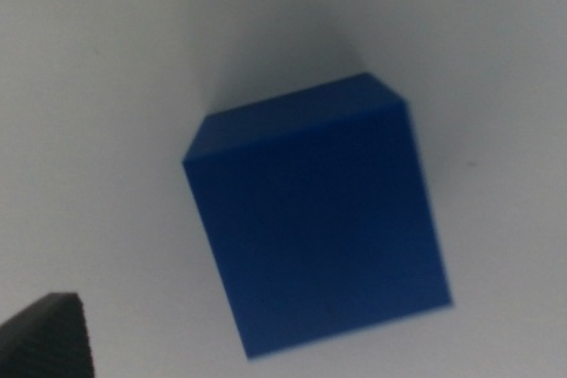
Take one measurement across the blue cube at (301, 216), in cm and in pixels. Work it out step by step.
True span ≈ 4.9 cm
Edge pixels: (209, 241), (424, 185)
Span in the image = sqrt((424 - 209)^2 + (241 - 185)^2) = 222 px
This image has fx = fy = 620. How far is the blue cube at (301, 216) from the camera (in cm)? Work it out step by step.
Depth = focal length * true span / span in the image = 620 * 4.9 / 222 = 13.7 cm
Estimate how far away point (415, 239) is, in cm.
14.1
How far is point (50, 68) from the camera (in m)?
0.17
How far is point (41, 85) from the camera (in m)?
0.17
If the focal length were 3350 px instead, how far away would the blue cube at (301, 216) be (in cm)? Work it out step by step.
Depth = focal length * true span / span in the image = 3350 * 4.9 / 222 = 73.9 cm
